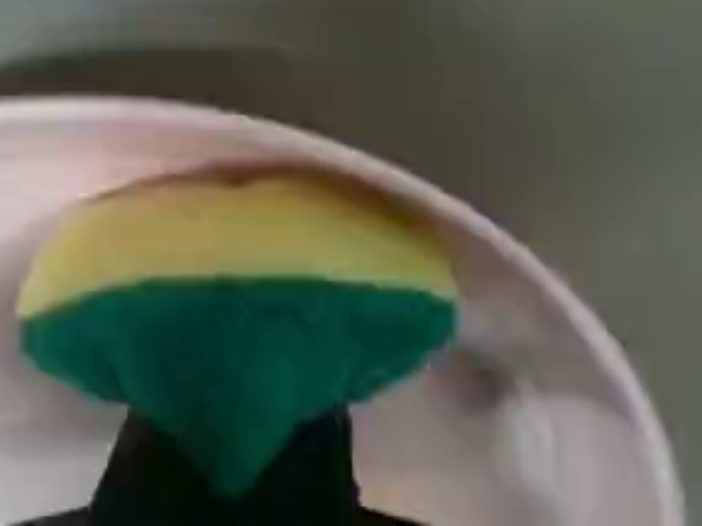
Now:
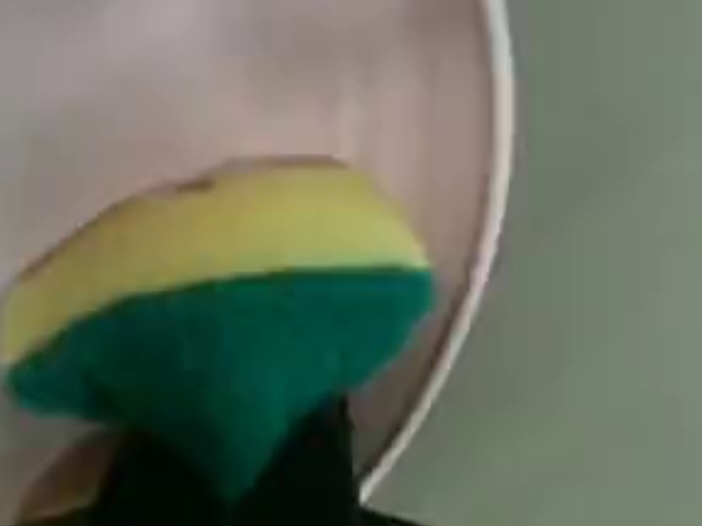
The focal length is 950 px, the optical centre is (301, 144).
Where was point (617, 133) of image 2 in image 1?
out of view
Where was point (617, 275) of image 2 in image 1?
out of view
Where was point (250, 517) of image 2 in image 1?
on the gripper
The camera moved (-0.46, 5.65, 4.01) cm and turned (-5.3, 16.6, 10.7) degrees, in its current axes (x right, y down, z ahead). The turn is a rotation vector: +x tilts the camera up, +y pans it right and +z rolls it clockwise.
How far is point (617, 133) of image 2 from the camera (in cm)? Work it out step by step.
Same point in image 1: out of view, so can't triangulate
Depth ≈ 18.9 cm
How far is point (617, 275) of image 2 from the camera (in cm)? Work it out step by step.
Same point in image 1: out of view, so can't triangulate
Depth ≈ 20.8 cm
